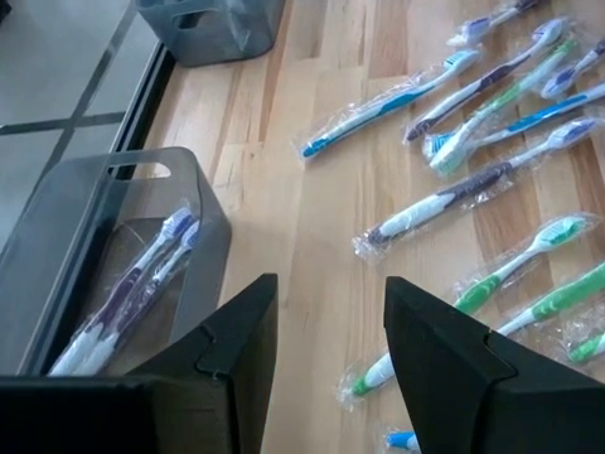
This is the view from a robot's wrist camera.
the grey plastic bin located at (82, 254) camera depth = 357 millimeters.
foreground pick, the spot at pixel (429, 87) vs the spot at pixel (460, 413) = The spot at pixel (460, 413).
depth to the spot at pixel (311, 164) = 372 millimeters.
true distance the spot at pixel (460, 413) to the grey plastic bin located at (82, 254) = 364 millimeters.
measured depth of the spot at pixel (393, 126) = 370 millimeters.
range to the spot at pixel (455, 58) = 380 millimeters.
